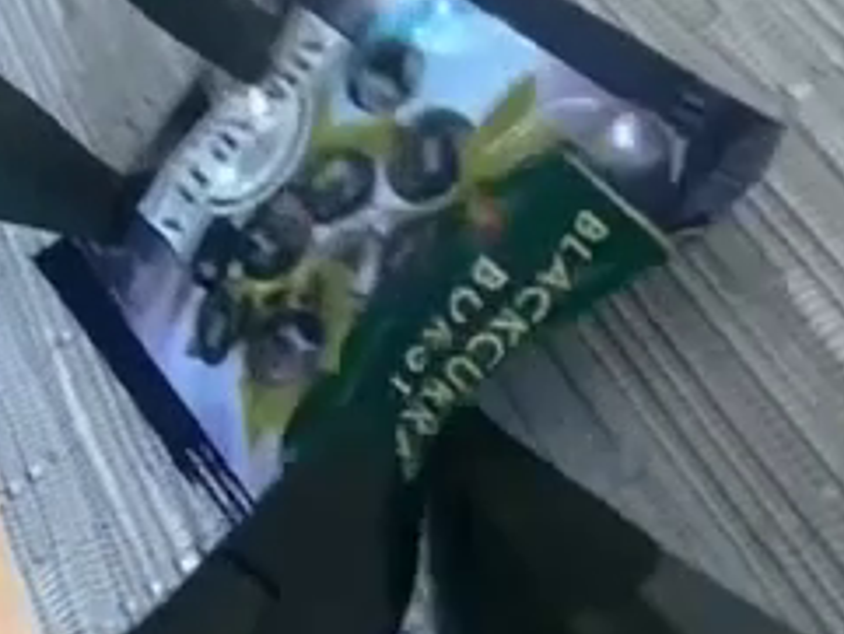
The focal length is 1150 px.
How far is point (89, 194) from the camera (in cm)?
13.6
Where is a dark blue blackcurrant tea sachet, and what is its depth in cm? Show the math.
Location: (471, 159)
Endpoints: (201, 478), (563, 1)
Size in pixels = √((563 - 201)² + (478 - 1)²) = 599 px
Real size ≈ 6.1 cm
Distance = focal length × real size / size in pixels = 1150 × 6.1 / 599 = 11.7 cm
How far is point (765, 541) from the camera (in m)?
0.096
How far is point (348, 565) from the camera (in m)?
0.073
